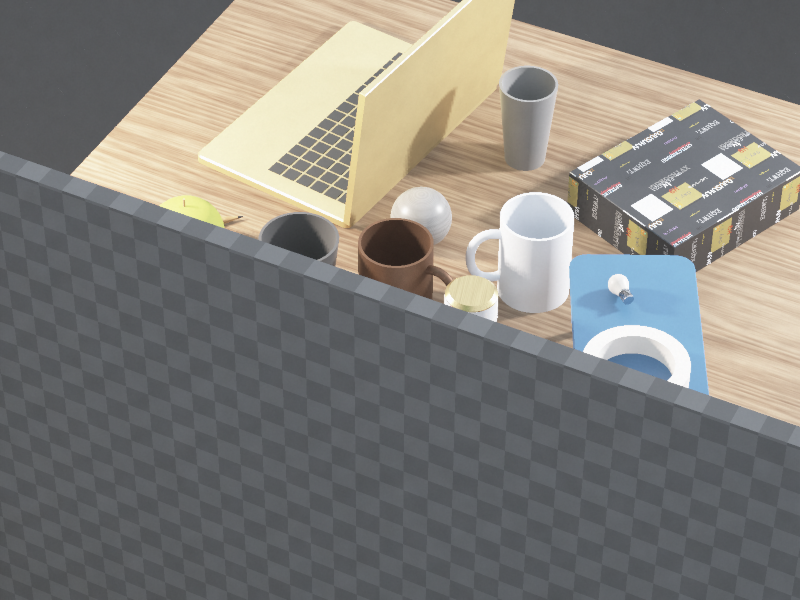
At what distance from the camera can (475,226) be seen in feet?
9.01

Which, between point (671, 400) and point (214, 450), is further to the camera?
point (214, 450)

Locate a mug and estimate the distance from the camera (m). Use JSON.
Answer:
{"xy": [530, 252], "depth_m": 2.586}

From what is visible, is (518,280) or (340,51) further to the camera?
(340,51)

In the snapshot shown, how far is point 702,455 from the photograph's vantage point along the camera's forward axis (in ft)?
6.25

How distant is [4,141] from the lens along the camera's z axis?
12.610 ft

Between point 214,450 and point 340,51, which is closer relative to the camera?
point 214,450

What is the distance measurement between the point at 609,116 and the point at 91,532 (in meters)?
0.87

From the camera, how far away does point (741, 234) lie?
106.80 inches

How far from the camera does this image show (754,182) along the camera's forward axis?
2.71 metres

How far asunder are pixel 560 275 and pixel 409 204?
18.5 cm

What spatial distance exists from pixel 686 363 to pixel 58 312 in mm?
632

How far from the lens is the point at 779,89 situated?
3950mm

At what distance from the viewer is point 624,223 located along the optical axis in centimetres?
268.5

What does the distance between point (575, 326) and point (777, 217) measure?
36.7 cm

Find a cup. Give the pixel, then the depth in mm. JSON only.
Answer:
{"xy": [527, 115], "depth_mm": 2752}

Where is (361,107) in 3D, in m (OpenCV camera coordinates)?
(-0.040, -0.202, 2.607)

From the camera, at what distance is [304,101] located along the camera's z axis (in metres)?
2.89

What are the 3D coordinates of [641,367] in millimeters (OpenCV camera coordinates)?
(238, 66, 2452)
